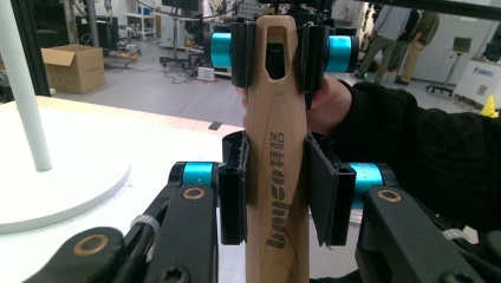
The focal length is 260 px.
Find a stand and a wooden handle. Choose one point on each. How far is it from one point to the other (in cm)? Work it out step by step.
Stand: pixel (442, 89), depth: about 394.5 cm
Wooden handle: pixel (277, 255), depth: about 8.2 cm
Offset across the image: about 308.7 cm
Depth offset = 394.5 - 8.2 = 386.3 cm
Distance = sqrt(offset across the image^2 + depth offset^2) = sqrt(308.7^2 + 386.3^2) = 494.5 cm
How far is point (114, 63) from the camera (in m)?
3.358
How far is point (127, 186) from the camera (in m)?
0.348
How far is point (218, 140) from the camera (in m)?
0.504
